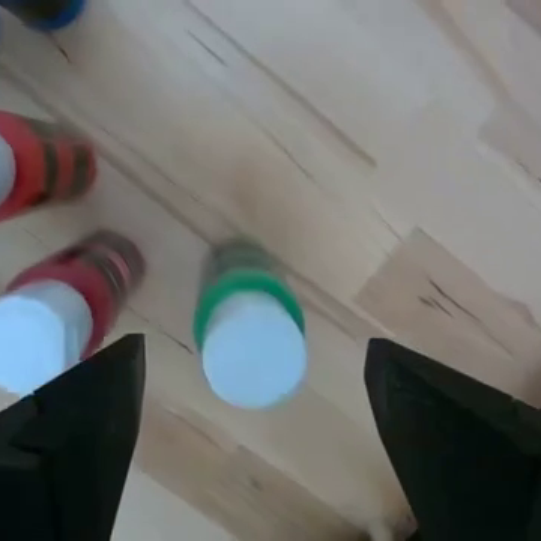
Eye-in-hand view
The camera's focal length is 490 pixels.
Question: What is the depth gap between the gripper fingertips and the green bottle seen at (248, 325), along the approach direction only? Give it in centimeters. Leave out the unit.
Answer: 1.7

